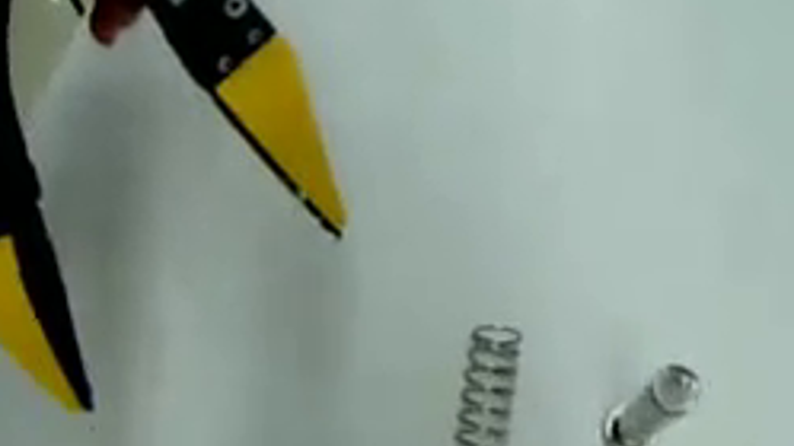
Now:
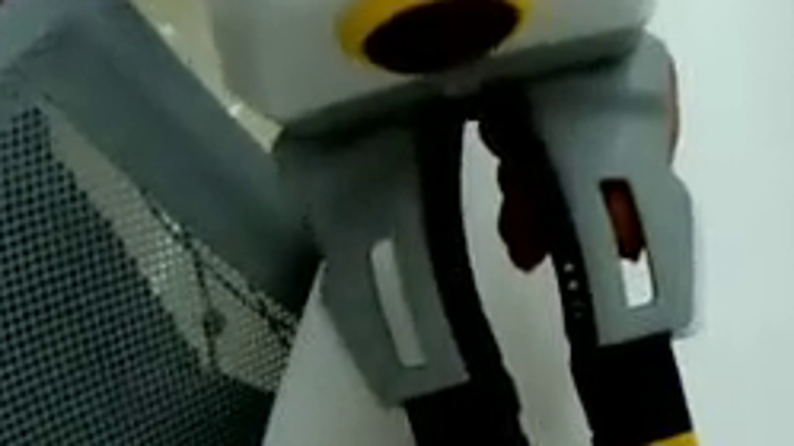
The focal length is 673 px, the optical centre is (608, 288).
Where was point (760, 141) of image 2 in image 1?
out of view
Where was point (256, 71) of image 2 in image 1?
moved
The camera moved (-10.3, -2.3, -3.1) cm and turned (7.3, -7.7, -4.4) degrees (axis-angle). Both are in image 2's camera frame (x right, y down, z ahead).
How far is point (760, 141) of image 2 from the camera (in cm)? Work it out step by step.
In image 1: out of view, so can't triangulate
Depth ≈ 31.4 cm
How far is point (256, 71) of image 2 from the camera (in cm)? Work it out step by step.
In image 1: it moved, so can't triangulate
Depth ≈ 8.5 cm
